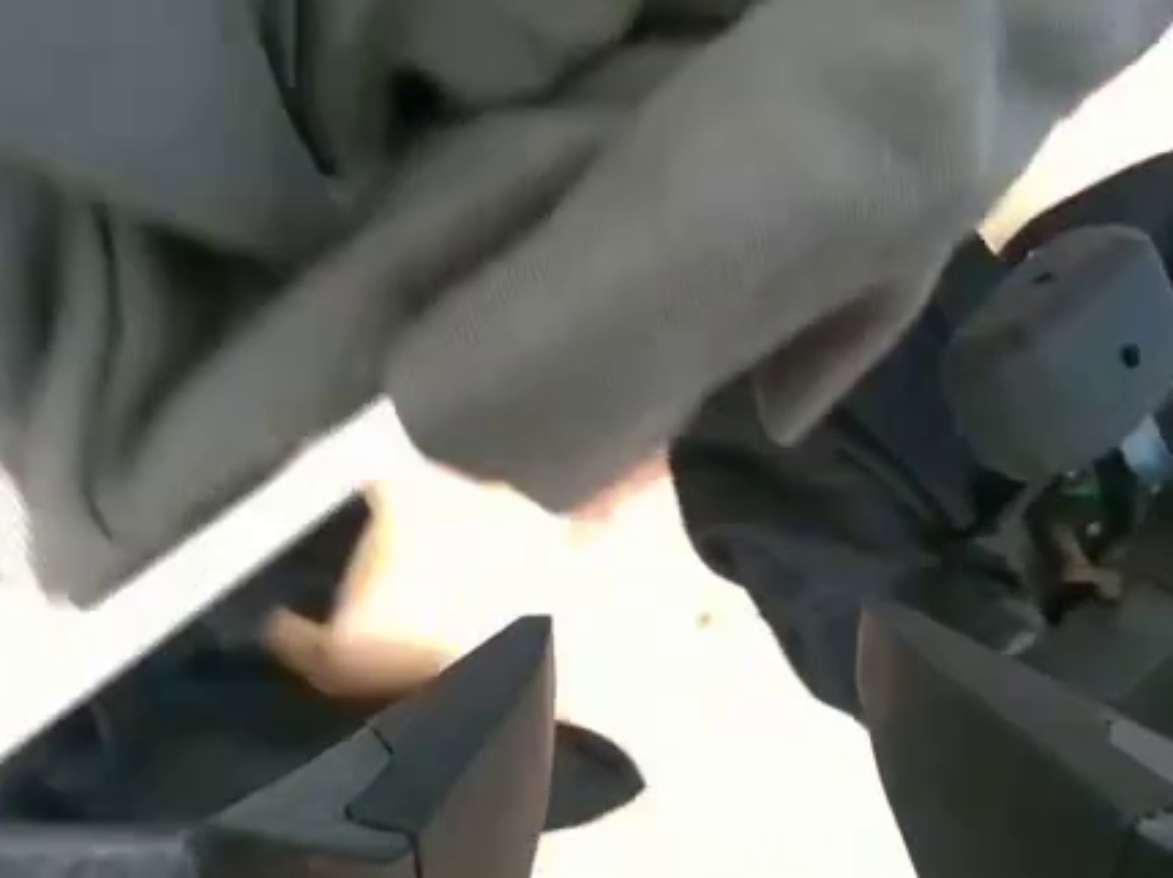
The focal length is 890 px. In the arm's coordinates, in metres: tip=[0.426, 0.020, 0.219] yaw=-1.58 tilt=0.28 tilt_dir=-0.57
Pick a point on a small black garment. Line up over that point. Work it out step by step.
Small black garment: at (827, 519)
Where the gripper would land: (563, 486)
Gap right in the picture ~ 0.083 m
Gap up in the picture ~ -0.008 m
Picture right, in the arm's axes = (cos(yaw), sin(yaw)) = (cos(-1.58), sin(-1.58)) = (-0.009, -1.000)
Picture up, in the arm's axes = (-sin(yaw), cos(yaw)) = (1.000, -0.009)
Move = gap right * picture right + gap up * picture up = 0.083 * (-0.009, -1.000) + (-0.008) * (1.000, -0.009) = (-0.009, -0.083) m
Goal = tip + move = (0.426, 0.020) + (-0.009, -0.083) = (0.417, -0.063) m
Distance to move = sqrt((-0.009)**2 + (-0.083)**2) = 0.083 m
Lined up already (within 0.02 m)? 0.083 >= 0.02, so no
